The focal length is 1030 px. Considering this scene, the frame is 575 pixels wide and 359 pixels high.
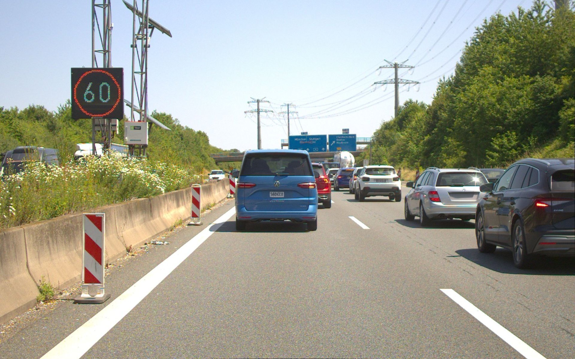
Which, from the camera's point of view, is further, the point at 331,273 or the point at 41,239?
the point at 331,273

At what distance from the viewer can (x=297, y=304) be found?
11020 millimetres

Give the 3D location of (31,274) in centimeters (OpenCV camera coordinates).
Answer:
(-273, 106, 1103)

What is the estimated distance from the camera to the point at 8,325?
375 inches

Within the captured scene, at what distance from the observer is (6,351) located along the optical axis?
833 cm

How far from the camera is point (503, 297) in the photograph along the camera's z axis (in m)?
11.9

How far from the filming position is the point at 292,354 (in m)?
8.20

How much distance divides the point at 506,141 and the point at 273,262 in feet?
206

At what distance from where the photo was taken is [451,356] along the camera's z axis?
8.15 metres

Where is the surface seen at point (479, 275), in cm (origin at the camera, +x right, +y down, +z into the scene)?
(266, 135, 1406)

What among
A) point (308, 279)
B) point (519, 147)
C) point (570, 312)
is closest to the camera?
point (570, 312)

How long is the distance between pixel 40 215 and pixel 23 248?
5.83 ft

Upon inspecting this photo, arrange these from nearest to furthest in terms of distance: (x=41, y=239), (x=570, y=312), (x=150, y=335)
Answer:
1. (x=150, y=335)
2. (x=570, y=312)
3. (x=41, y=239)

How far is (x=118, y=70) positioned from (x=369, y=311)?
42.6 feet

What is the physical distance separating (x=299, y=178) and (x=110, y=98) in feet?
14.8

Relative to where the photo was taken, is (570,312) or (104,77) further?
(104,77)

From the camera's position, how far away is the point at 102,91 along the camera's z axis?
73.1 feet

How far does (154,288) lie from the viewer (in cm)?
1236

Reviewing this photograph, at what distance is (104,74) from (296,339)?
47.3 ft

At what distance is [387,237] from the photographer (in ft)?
68.3

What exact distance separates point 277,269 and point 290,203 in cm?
793

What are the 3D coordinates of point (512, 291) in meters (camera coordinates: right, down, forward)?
(2.73, 1.38, 12.37)

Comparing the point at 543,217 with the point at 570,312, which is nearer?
the point at 570,312
